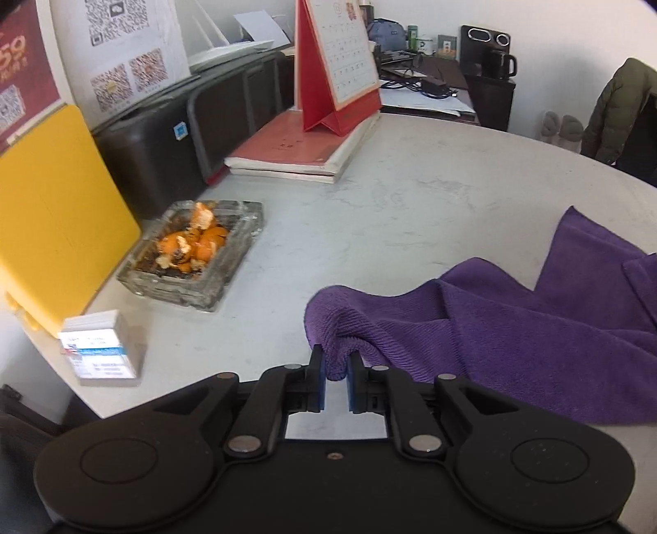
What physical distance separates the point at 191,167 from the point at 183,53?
0.228 meters

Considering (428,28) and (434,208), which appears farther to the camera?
(428,28)

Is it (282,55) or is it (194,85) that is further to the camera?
(282,55)

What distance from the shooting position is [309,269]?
0.311 meters

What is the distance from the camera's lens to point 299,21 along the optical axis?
0.312 meters

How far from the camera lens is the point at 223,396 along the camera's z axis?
0.077 m

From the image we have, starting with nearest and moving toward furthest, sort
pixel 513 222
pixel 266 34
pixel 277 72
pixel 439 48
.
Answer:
1. pixel 513 222
2. pixel 277 72
3. pixel 266 34
4. pixel 439 48

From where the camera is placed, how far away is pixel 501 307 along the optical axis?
237mm

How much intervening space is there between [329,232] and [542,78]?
6.416ft

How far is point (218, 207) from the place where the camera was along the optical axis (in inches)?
13.52

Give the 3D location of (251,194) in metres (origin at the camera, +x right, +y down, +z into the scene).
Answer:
(-0.117, -0.118, 0.412)

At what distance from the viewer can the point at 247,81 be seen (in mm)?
412

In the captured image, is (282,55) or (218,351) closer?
(218,351)

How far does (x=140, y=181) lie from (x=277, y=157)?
0.653 ft

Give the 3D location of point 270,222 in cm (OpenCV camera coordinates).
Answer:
(-7.8, -6.8, 36.6)

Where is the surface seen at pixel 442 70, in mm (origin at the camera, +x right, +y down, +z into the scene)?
(451, -869, 1000)

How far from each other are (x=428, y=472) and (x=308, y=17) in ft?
1.554

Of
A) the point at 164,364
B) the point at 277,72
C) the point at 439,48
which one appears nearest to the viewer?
the point at 164,364

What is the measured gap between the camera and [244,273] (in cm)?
31.7

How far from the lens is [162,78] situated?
36.0 cm

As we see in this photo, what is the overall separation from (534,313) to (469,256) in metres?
0.096

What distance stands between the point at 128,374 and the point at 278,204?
27.4 centimetres

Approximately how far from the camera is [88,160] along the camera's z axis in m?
0.259
